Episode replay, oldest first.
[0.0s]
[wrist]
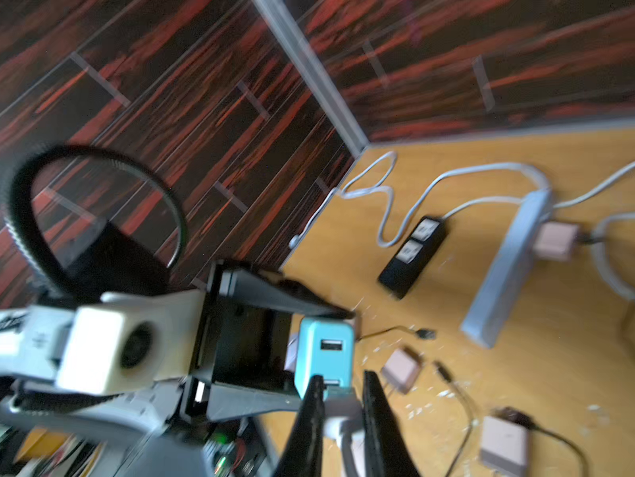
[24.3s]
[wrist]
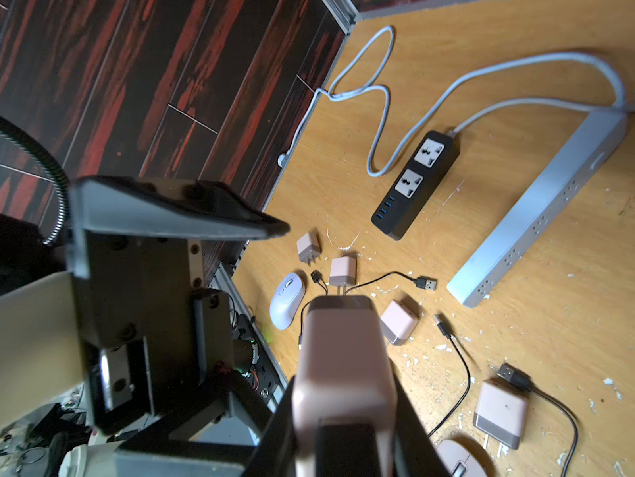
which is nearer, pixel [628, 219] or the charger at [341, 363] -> charger at [341, 363]
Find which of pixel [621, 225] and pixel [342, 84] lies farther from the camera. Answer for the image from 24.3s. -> pixel [342, 84]
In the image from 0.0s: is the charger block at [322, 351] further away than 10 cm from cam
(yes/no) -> yes
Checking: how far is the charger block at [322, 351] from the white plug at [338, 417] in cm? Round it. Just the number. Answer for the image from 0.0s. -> 8
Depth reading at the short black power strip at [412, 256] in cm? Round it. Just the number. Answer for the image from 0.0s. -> 47
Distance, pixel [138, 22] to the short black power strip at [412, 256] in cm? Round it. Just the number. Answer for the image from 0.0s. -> 73
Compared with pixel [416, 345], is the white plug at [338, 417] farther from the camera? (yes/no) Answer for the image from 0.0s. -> no
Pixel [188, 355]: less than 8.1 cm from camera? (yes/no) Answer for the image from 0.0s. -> no
